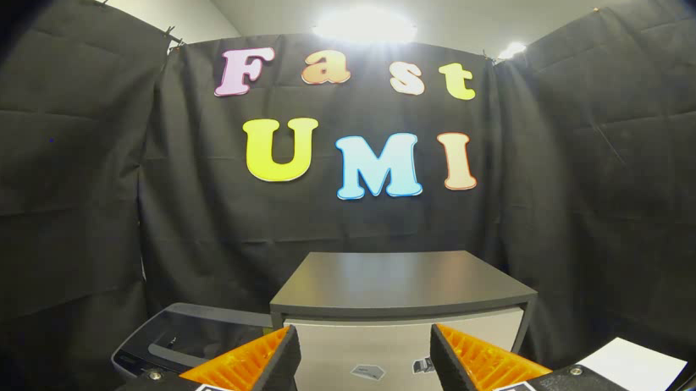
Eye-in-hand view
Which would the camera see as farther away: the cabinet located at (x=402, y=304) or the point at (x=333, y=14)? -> The point at (x=333, y=14), by depth.
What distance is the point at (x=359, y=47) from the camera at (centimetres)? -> Estimated at 125 cm.
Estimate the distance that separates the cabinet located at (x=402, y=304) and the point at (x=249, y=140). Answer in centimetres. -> Just about 106 cm.
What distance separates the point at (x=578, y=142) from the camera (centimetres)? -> Looks like 75 cm.
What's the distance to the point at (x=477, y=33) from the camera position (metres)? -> 2.42 m or so.
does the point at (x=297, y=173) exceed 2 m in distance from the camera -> No
